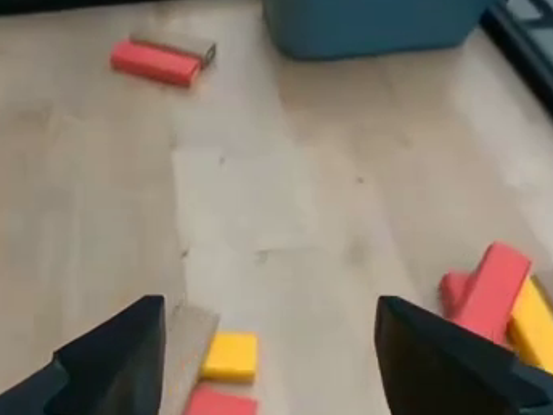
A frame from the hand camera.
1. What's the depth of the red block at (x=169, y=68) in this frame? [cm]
43 cm
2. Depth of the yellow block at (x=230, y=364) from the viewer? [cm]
28 cm
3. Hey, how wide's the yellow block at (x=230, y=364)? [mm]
26 mm
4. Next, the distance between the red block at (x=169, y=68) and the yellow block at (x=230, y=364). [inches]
10 in
